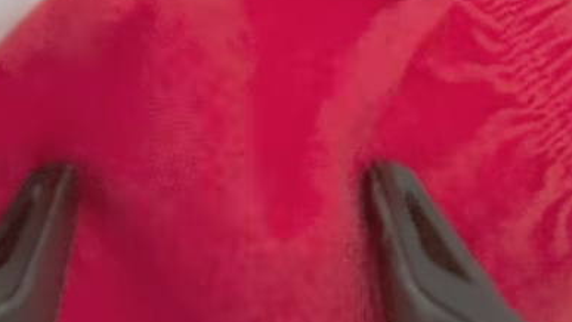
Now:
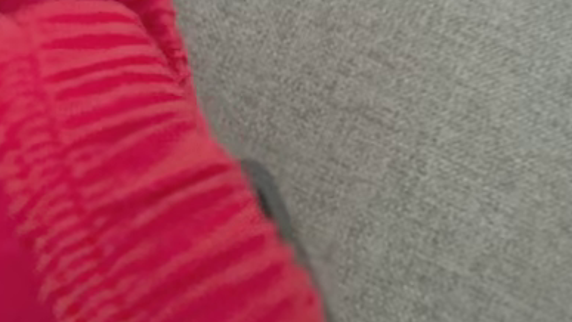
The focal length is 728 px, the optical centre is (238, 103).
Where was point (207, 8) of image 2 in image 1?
out of view
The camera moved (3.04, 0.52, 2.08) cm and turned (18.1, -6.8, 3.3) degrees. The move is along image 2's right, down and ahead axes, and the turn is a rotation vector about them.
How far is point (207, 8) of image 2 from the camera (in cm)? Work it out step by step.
Match in image 1: out of view, so can't triangulate
Estimated depth ~ 13.1 cm
